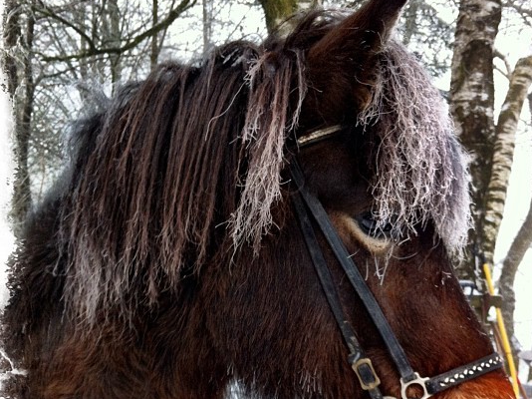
Q: How far does the leather strap near column 352, row 273 lie from the point of view of this shot, in inches? No need to be exact. Tell me briefly.
A: About 40 in from the camera.
Q: How far away does the spot at column 201, row 314 sit from the point where this was shot, in inches? No need to be exact. Answer in a sentence.
A: That's 41 in.
Q: Tell me how far into the scene the spot at column 358, row 257 sits, measured from the camera. I need it in inches. No need to be exact. Tell me briefly.
A: Close to 40 in.
Q: What's the distance from my viewpoint to the spot at column 351, row 221, in inches? No need to be exact. Tell me briefly.
A: Estimated at 41 in.
Q: how far away is the spot at column 415, row 98 from the camera in this shot
I need it in inches. No need to be exact. Tell me briefly.
A: Close to 41 in.
Q: Can you measure the leather strap near column 352, row 273 to the spot at column 351, row 221, in inches? No need to be exact. Tell me briefly.
A: 3 in
